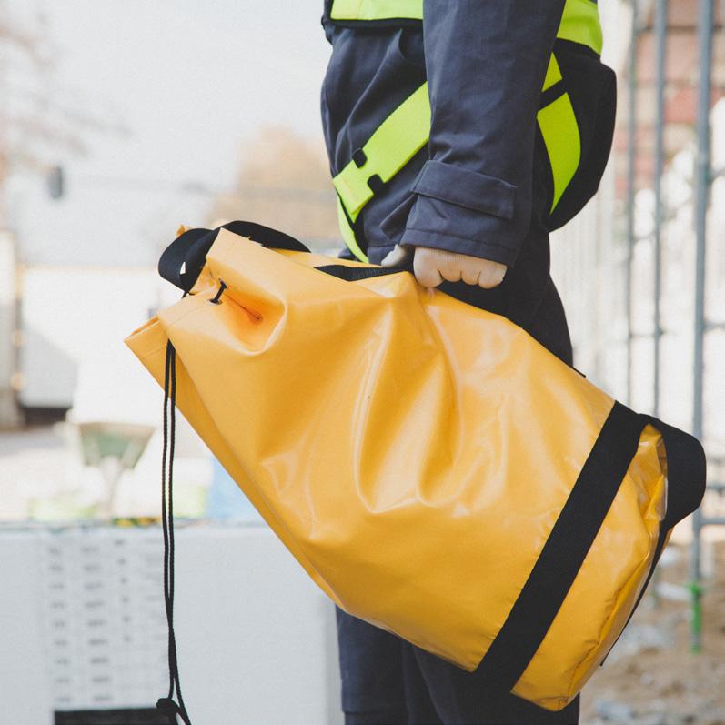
how long is the yellow waterproof bag seen at x=422, y=454 actually, not in the image
Give it in m. 0.6 meters.
Distance from the yellow waterproof bag seen at x=422, y=454 to the yellow reflective band seen at x=387, y=150 in m? 0.4 meters.
So how far away from us is the black webbing strap seen at x=586, y=530 in this picture in m? 1.4 meters.
More than 0.2 meters wide: is that true of the yellow waterproof bag seen at x=422, y=454? (Y/N) Y.
Q: distance between the black webbing strap seen at x=586, y=530 and the jacket sleeve cuff seen at x=464, y=214 in m? 0.4 meters.
